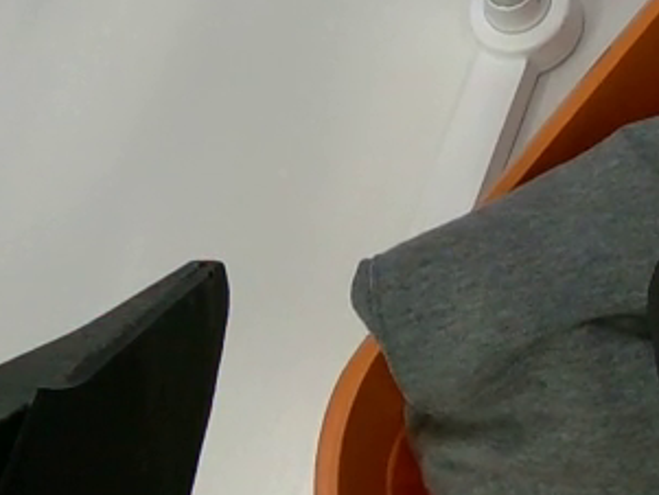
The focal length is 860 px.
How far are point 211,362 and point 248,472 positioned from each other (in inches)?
12.96

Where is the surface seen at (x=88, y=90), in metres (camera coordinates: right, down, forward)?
(-0.151, -0.100, 0.561)

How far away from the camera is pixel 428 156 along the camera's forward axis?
46.1 centimetres

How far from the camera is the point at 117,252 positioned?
0.525m

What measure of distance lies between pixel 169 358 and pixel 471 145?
13.08 inches

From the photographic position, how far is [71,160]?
553 millimetres

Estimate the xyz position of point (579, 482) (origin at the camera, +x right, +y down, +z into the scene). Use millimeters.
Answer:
(73, 69, 249)

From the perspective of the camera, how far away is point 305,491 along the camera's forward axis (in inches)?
17.63

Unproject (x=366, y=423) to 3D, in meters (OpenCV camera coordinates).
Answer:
(0.013, 0.056, 0.283)

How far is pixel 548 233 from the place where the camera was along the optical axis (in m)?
0.233

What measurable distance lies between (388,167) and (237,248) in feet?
0.319

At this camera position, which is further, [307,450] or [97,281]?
[97,281]

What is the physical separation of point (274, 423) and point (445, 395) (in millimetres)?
236

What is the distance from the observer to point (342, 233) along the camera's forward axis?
471mm

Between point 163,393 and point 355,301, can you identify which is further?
point 355,301

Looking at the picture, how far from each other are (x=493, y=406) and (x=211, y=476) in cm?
26.1

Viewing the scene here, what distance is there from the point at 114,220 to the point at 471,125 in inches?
8.84

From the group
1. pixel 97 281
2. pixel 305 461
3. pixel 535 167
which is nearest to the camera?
pixel 535 167

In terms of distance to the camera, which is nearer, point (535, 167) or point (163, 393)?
point (163, 393)

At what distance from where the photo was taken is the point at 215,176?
51.1 cm

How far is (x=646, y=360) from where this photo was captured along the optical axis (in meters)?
0.217

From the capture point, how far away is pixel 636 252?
22.2 centimetres

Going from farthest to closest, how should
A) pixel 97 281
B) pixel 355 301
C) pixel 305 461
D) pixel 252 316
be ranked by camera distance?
pixel 97 281 > pixel 252 316 > pixel 305 461 > pixel 355 301
